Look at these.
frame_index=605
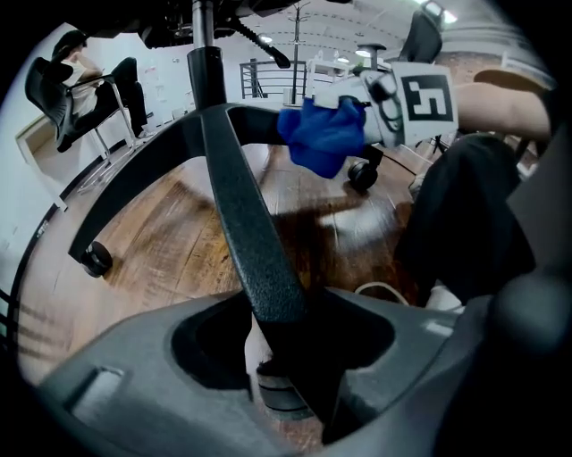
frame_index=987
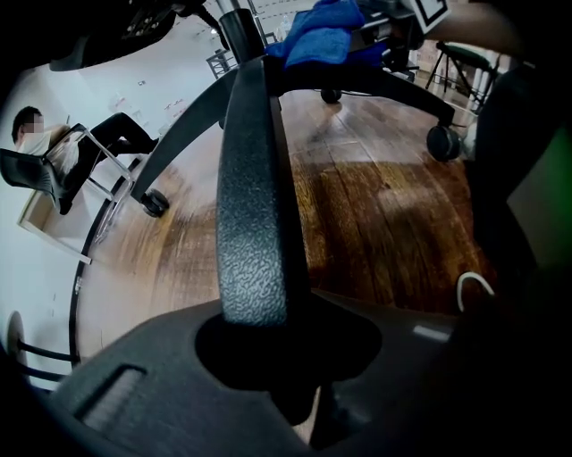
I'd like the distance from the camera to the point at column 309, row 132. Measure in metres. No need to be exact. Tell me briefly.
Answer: About 0.27 m from the camera.
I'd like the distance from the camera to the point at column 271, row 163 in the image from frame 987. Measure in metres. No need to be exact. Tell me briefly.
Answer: 0.10 m, roughly.
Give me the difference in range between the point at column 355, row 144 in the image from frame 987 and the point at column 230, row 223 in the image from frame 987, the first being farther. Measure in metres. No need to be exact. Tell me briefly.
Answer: About 0.12 m.
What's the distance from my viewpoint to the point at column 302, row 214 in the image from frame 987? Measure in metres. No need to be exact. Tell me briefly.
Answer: Estimated at 0.17 m.
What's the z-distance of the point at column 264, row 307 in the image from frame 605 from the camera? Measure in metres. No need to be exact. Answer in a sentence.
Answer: The depth is 0.07 m.
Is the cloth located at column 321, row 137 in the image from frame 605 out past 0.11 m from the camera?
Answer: yes
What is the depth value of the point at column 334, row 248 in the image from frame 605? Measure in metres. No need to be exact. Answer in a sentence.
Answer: It's about 0.20 m away.
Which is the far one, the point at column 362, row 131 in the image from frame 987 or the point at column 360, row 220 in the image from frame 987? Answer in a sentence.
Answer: The point at column 362, row 131 in the image from frame 987 is deeper.
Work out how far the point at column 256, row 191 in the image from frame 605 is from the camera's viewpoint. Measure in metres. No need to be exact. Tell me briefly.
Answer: Around 0.08 m.
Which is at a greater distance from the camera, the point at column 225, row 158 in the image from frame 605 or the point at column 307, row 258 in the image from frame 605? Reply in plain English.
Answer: Farther: the point at column 307, row 258 in the image from frame 605
